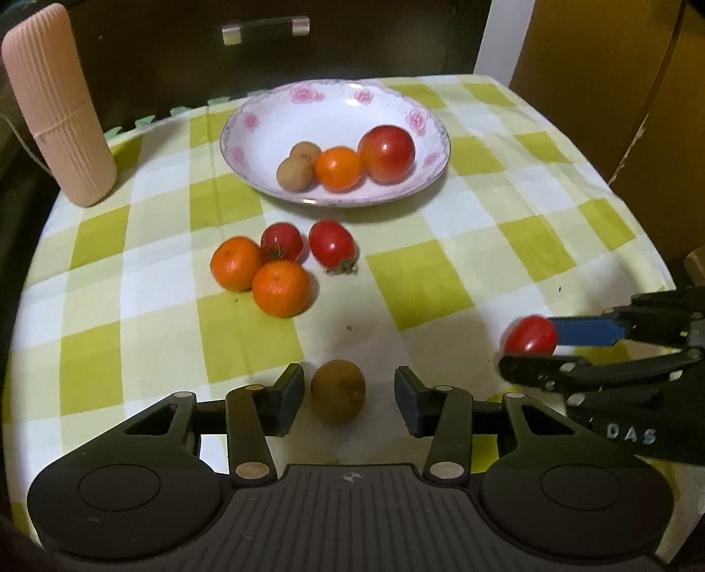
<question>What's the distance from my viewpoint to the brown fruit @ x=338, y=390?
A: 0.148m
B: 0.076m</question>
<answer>A</answer>
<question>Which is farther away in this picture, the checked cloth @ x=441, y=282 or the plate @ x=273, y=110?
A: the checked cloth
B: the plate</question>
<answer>B</answer>
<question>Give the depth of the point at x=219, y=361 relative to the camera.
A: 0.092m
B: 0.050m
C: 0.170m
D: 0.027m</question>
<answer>C</answer>
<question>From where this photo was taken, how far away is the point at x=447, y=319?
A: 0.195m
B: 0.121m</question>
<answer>A</answer>
